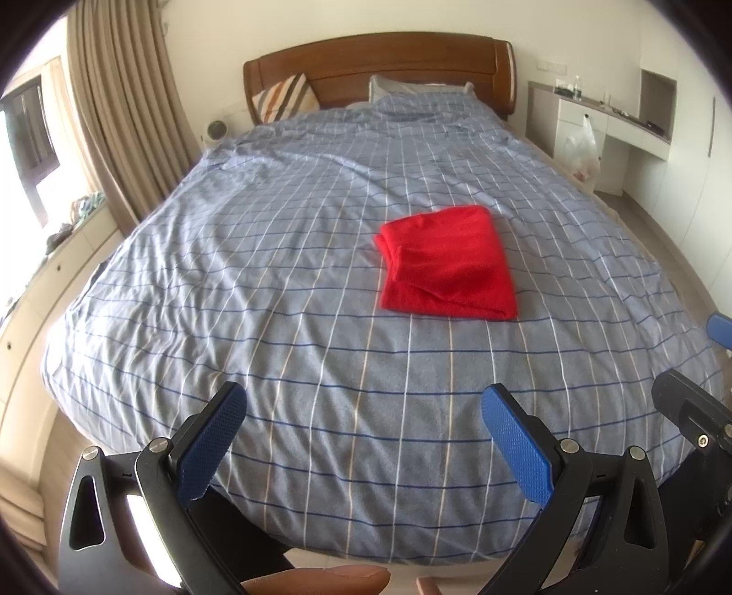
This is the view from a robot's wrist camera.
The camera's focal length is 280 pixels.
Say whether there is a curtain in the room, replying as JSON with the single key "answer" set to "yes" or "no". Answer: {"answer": "yes"}
Depth ordering question: the spot at pixel (594, 305) in front of the spot at pixel (540, 372) relative to the camera? Answer: no
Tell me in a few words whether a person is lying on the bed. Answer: No, nobody is lying there.
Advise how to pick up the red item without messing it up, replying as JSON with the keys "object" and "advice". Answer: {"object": "red folded cloth item", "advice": "Grip all the layers together gently and lift slowly, keeping it level so it stays folded."}
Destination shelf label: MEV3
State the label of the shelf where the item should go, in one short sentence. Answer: The item should go to the shelf labelled MEV3.
